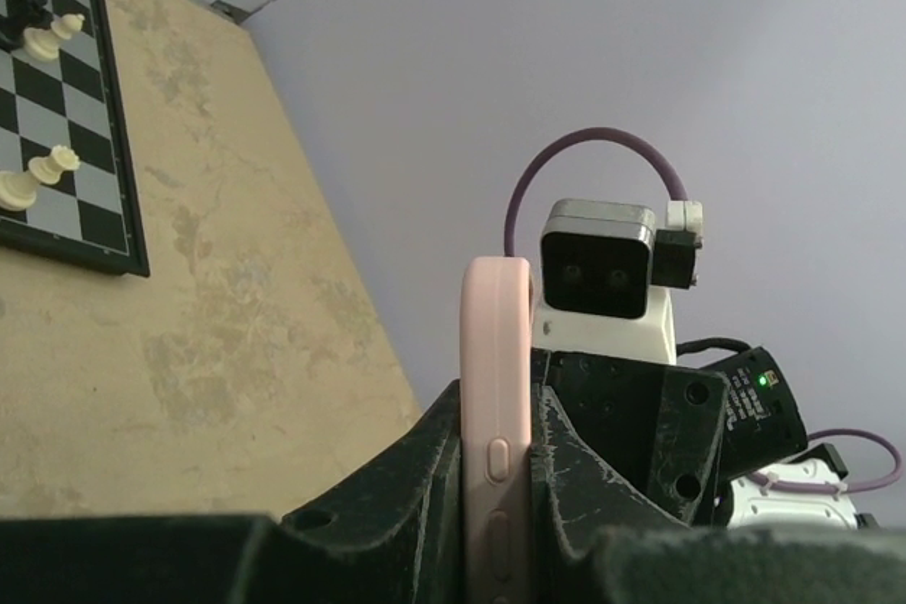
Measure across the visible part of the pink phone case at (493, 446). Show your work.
Physical span ≈ 1.1 cm
Opposite edges: (463, 446), (528, 446)
Span in pixels = 528 − 463 = 65 px
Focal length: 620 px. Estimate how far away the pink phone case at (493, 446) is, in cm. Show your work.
Depth = focal length × physical span ÷ span in pixels = 620 × 1.1 ÷ 65 = 10.5 cm
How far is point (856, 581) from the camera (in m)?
0.032
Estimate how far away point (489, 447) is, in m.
0.104
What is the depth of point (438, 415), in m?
0.118
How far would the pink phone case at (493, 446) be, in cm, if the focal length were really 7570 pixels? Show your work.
Depth = focal length × physical span ÷ span in pixels = 7570 × 1.1 ÷ 65 = 128.1 cm
